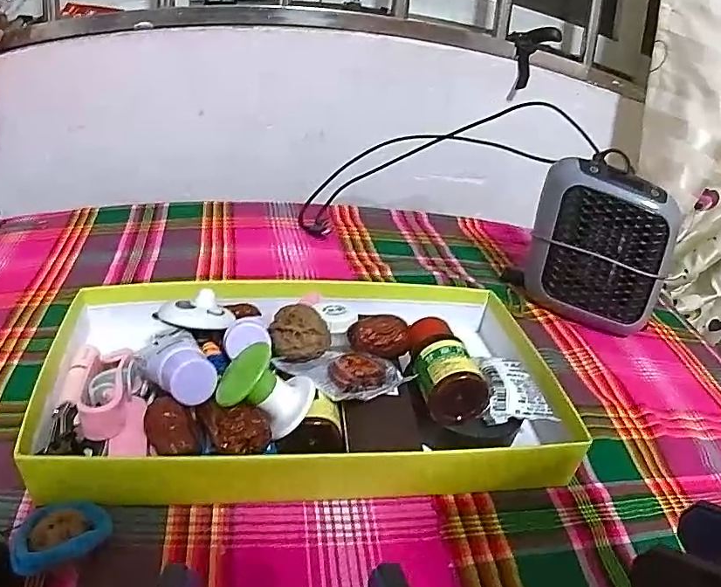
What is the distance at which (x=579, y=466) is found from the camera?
0.284 metres

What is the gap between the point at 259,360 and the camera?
22.3 cm

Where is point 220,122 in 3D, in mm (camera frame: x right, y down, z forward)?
(-163, -220, 631)

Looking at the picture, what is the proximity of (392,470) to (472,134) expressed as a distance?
57.9cm

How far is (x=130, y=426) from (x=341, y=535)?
0.109 metres

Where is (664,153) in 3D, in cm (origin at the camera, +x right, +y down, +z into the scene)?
(41.7, -21.8, 64.0)

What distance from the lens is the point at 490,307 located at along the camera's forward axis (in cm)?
37.3

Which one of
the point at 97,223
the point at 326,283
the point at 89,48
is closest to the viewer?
the point at 326,283

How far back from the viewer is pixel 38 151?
1.913 feet

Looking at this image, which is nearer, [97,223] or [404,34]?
[97,223]

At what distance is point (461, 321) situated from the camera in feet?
1.252

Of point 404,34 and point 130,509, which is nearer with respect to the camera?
point 130,509

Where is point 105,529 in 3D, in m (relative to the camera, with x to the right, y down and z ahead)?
(-0.103, 0.092, 0.182)

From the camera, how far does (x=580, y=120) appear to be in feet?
2.363

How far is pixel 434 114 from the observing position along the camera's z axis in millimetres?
681

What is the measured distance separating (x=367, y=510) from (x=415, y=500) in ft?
0.084

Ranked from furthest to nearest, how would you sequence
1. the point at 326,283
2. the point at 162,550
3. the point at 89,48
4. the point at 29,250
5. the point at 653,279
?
the point at 89,48 → the point at 29,250 → the point at 653,279 → the point at 326,283 → the point at 162,550

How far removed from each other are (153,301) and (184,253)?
0.415 ft

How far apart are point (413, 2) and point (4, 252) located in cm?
60.2

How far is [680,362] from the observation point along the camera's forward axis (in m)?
0.423

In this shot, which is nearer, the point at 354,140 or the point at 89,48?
the point at 89,48

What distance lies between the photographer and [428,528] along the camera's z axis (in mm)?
229

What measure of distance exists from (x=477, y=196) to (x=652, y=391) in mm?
437
